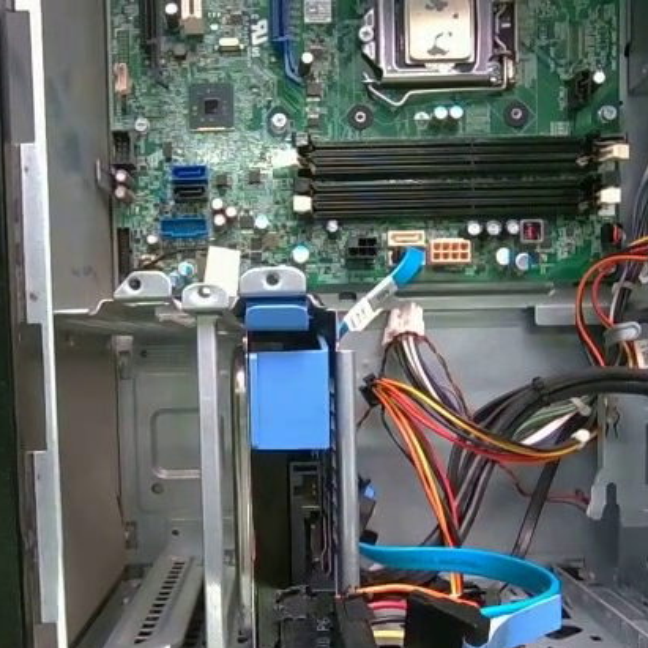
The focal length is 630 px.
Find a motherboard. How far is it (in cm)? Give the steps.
Location: (324, 137)
Edges: (112, 145), (625, 145)
Apparent span = 625 - 112 = 513 px
True span ≈ 24.2 cm
Distance from the camera = focal length · true span / apparent span = 630 · 24.2 / 513 = 29.7 cm
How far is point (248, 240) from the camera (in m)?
0.307
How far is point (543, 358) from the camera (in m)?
0.318
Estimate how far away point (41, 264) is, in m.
0.157
